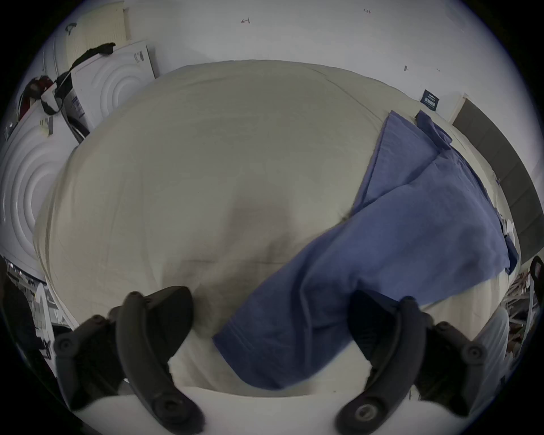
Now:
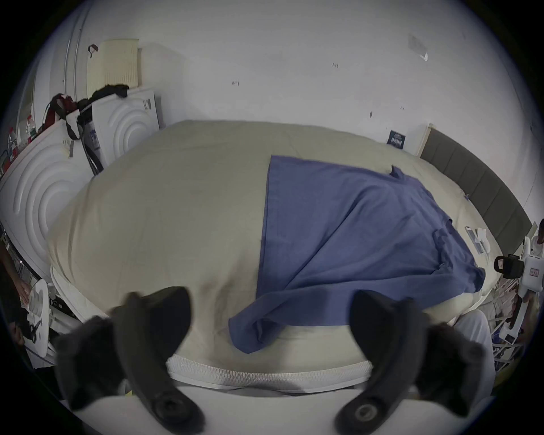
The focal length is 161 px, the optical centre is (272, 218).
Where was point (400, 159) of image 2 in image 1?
[439, 122]
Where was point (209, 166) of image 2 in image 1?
[218, 96]
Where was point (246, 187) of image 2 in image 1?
[282, 119]
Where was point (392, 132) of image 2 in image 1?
[426, 91]
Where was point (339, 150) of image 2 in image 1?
[383, 96]
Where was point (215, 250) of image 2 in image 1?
[241, 238]
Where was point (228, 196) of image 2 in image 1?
[255, 132]
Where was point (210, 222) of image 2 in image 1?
[225, 177]
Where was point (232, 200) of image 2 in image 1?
[262, 137]
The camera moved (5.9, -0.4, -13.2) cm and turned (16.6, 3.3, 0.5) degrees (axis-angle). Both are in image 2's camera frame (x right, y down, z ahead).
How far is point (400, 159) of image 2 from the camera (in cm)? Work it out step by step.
Match in image 1: (439, 122)
Lens distortion: too large to triangulate
Depth ≈ 68.8 cm
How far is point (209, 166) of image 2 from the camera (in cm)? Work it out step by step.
Match in image 1: (218, 96)
Lens distortion: too large to triangulate
Depth ≈ 41.4 cm
